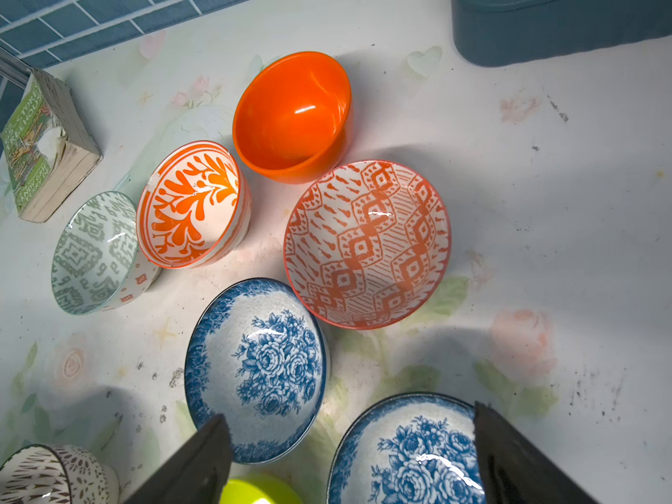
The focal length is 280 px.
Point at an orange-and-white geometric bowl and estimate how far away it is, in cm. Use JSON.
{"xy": [195, 208], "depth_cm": 29.3}
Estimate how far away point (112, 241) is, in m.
0.32
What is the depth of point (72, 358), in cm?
33.3
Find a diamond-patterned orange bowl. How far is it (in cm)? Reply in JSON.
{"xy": [368, 229], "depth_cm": 24.6}
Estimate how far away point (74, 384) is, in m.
0.32
